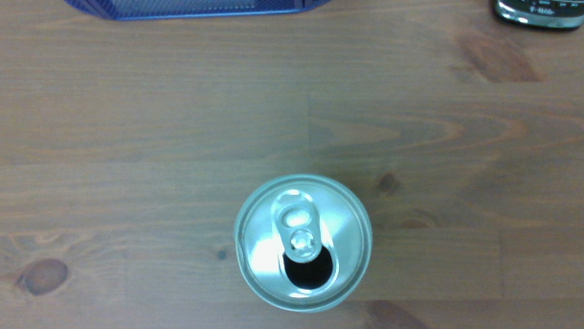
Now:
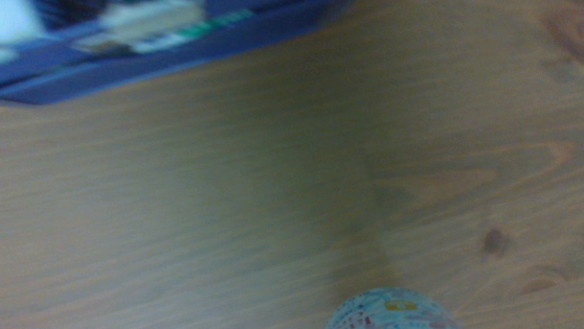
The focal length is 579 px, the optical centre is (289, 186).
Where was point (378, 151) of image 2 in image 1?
[318, 97]
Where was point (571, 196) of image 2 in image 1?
[453, 164]
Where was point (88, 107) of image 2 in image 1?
[137, 25]
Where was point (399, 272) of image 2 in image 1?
hidden
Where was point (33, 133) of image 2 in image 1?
[100, 33]
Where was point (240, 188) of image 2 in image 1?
[219, 100]
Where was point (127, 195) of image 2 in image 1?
[145, 86]
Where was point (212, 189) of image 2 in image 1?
[200, 96]
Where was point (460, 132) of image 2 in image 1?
[378, 98]
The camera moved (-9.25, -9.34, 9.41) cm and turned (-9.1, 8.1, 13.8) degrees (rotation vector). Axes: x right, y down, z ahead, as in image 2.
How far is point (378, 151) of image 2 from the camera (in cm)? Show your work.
Match in image 1: (318, 97)
Lens distortion: small
Corrected for the turn = (318, 97) rotated by (9.1, -8.1, -13.8) degrees = (202, 5)
Disparity in x = 202 - 378 = -176 px
Pixels from centre = 202 - 289 = -87 px
Depth = (focal length * move right - pixels from centre * move ahead) / disparity = (579 * (-9.25) - (-87) * 9.41) / (-176) = (-5355.75 - (-818.67)) / (-176) = -4537.08 / (-176) = 25.8 cm
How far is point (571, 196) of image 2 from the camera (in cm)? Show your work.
Match in image 1: (453, 164)
Lens distortion: small
Corrected for the turn = (453, 164) rotated by (9.1, -8.1, -13.8) degrees = (350, 44)
Disparity in x = 350 - 571 = -221 px
Pixels from centre = 350 - 289 = 61 px
Depth = (focal length * move right - pixels from centre * move ahead) / disparity = (579 * (-9.25) - 61 * 9.41) / (-221) = (-5355.75 - 574.01) / (-221) = -5929.76 / (-221) = 26.8 cm
